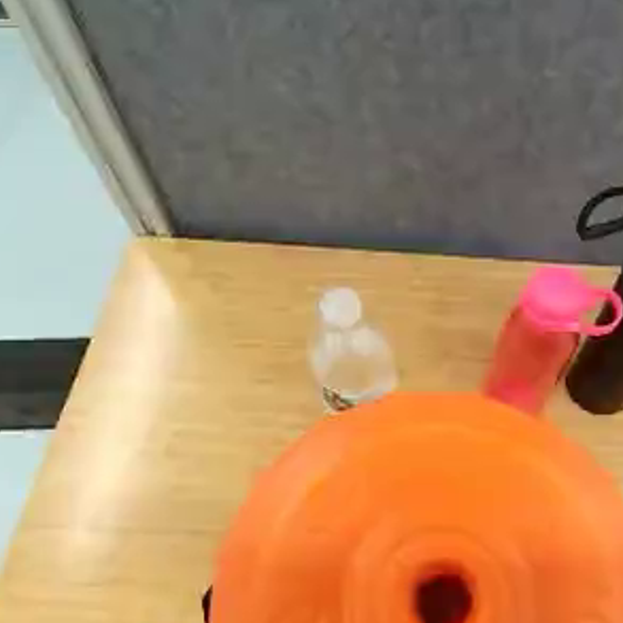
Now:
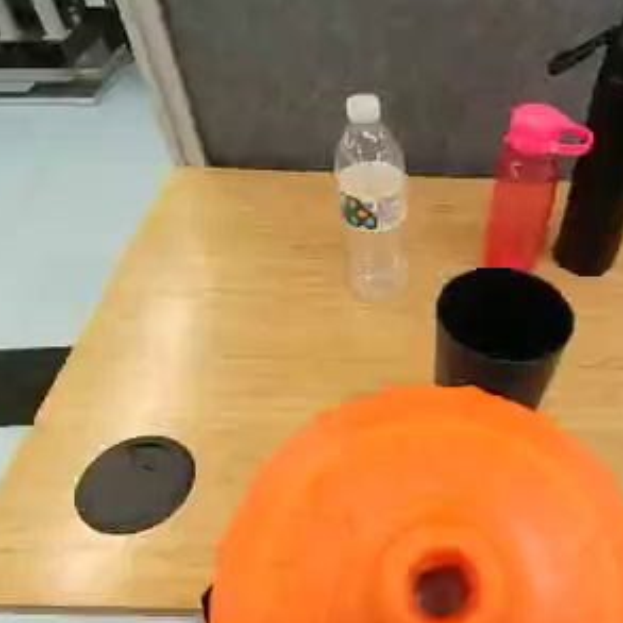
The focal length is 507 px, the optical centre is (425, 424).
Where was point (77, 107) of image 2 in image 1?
hidden
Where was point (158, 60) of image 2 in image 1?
[98, 124]
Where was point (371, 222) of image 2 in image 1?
[352, 407]
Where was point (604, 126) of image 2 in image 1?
out of view
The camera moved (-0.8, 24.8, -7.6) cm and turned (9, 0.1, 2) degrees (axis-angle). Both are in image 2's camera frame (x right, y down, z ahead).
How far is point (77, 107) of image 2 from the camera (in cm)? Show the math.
Match in image 1: hidden, so can't triangulate
Depth ≈ 231.9 cm
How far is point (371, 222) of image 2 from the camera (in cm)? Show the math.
Match in image 1: (352, 407)
Lens distortion: small
Without the rotation = (352, 407) rotated by (-9, -0.1, -2) degrees = (351, 490)
Disparity in y = 490 - 222 = 268 px
Pixels from centre = 490 - 424 = 66 px
Depth = (focal length × move down - pixels from centre × move ahead) / disparity = (507 × 24.8 - 66 × (-7.6)) / 268 = (12573.6 - (-501.6)) / 268 = 13075.2 / 268 = 48.8 cm
